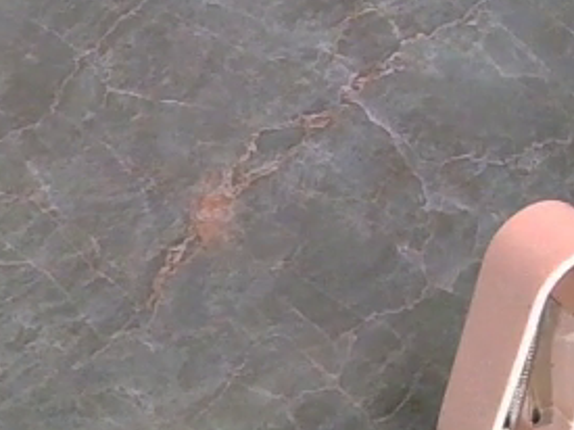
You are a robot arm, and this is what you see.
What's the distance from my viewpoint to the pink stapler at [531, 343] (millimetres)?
146 mm
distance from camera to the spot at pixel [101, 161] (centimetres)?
20.4 cm
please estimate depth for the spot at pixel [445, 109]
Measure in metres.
0.251 m
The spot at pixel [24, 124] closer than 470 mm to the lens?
Yep
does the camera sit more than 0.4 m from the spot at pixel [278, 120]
Nope
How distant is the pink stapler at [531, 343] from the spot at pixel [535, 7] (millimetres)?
178 mm
